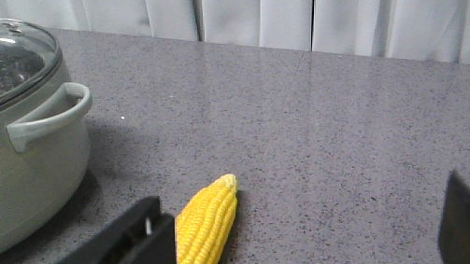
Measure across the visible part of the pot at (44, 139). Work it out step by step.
Real size ≈ 18.4 cm
Edge pixels: (45, 30), (45, 222)
Apparent size = 222 - 30 = 192 px
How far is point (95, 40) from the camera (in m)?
0.798
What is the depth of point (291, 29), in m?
0.773
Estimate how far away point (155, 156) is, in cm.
51.2
